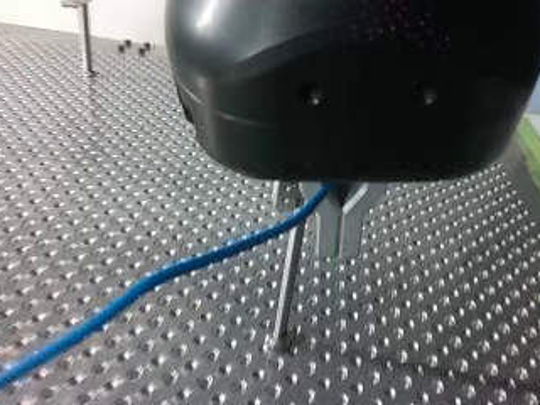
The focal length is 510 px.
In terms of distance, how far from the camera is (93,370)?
29.8 centimetres

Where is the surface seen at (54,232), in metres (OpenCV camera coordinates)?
(-0.162, 0.023, 0.400)

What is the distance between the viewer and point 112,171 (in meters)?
0.485

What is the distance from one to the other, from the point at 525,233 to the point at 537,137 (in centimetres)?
27.4

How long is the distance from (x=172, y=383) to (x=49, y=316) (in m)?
0.094

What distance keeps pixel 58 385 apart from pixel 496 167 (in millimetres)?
500

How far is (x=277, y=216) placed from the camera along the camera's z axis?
0.451 m

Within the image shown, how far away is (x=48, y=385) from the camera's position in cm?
28.6

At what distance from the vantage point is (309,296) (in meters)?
0.367

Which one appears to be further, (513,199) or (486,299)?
(513,199)

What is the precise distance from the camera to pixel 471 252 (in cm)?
43.4

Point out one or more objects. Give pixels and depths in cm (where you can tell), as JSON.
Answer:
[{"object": "blue cable", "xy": [191, 267]}, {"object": "thin post", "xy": [289, 286], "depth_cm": 30.3}]

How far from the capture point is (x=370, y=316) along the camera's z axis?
35.5 cm

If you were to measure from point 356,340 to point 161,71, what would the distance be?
514 mm

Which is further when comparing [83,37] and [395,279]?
[83,37]

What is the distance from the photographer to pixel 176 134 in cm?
56.6

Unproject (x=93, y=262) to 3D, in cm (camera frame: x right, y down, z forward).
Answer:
(-12.6, 4.3, 37.5)

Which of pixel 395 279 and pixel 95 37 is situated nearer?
pixel 395 279
